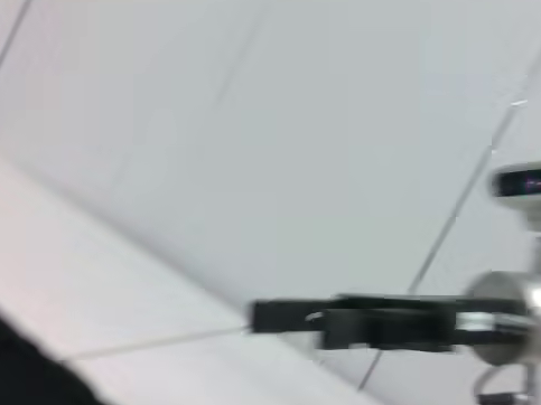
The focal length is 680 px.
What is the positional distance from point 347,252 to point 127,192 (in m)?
0.37

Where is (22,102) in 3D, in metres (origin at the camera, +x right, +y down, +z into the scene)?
(-0.417, -0.169, 1.156)

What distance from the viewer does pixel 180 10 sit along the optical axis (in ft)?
3.51

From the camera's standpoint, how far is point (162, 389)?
626mm

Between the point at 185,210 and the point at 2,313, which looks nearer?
the point at 2,313

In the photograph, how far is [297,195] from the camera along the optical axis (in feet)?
3.21

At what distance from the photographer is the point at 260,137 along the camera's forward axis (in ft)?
3.31

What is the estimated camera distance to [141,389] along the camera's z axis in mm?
605

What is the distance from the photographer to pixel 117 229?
3.538 ft

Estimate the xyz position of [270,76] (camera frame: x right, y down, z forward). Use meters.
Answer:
(0.000, -0.187, 1.010)

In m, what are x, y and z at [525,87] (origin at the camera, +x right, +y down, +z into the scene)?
(0.323, -0.145, 0.870)

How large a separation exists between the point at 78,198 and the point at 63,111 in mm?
150

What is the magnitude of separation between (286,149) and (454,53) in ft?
0.87

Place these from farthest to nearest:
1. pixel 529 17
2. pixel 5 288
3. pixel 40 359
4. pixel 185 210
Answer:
pixel 185 210 → pixel 529 17 → pixel 5 288 → pixel 40 359

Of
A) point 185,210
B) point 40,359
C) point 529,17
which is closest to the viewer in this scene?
point 40,359

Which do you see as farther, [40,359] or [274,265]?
[274,265]

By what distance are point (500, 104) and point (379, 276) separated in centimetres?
27.4

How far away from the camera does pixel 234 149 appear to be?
1022 mm

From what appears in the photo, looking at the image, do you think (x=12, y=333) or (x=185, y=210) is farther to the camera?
(x=185, y=210)

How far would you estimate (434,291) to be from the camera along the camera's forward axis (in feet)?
2.93

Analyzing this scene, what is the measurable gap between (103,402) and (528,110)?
62.5cm

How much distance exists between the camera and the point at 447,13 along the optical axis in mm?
917

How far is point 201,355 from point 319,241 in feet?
0.91
